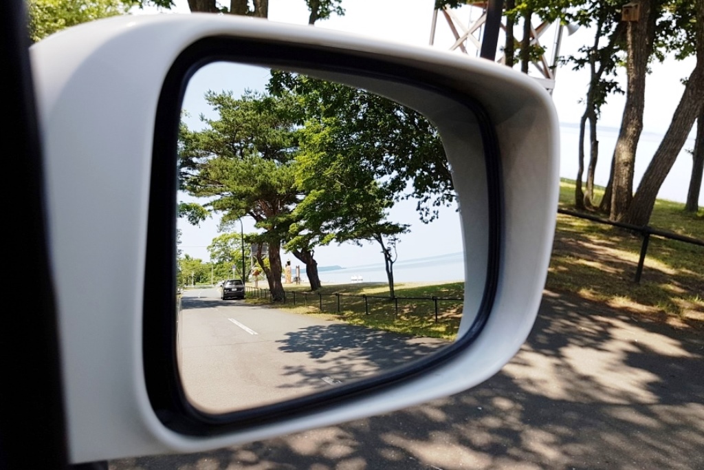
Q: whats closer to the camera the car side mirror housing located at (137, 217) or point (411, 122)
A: The car side mirror housing located at (137, 217)
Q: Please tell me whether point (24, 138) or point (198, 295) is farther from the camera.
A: Point (198, 295)
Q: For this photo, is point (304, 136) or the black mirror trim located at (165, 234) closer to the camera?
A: The black mirror trim located at (165, 234)
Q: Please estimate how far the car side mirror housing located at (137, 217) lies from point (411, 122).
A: 9 inches
